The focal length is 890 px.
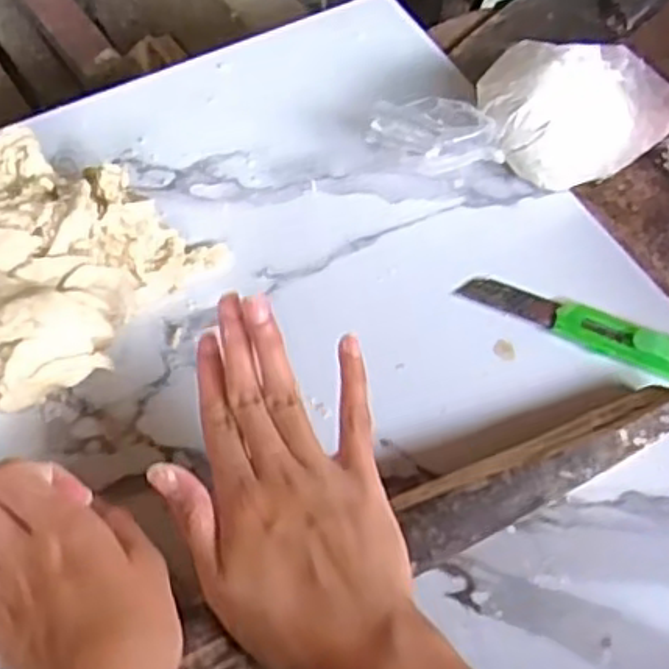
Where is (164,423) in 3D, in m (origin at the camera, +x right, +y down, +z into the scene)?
(-0.086, 0.045, 0.451)

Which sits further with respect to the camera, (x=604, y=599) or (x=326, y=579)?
(x=604, y=599)

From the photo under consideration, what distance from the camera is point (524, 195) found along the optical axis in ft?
1.77

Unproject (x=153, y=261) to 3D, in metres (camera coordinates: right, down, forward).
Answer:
(-0.098, -0.040, 0.475)

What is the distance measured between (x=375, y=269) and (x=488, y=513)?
161 mm

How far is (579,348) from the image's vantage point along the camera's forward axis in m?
0.48

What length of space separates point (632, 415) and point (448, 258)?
137mm

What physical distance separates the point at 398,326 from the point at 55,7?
2.461ft

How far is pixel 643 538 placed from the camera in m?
0.44

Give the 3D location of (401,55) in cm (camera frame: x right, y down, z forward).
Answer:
(4.5, -18.6, 58.1)

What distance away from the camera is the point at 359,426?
392mm

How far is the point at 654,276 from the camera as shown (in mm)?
531

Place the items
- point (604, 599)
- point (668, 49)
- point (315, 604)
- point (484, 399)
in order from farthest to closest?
point (668, 49) > point (484, 399) > point (604, 599) > point (315, 604)

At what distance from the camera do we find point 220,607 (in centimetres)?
35.7

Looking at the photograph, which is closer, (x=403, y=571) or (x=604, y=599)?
(x=403, y=571)

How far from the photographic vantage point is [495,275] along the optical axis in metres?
0.51

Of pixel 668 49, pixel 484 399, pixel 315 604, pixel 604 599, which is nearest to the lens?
pixel 315 604

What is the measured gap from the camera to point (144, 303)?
1.564 feet

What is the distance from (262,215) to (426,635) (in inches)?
10.25

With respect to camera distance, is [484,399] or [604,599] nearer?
[604,599]

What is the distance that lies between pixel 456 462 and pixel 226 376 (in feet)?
0.42

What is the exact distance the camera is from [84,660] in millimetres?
329

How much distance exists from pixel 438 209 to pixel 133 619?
29.6 centimetres
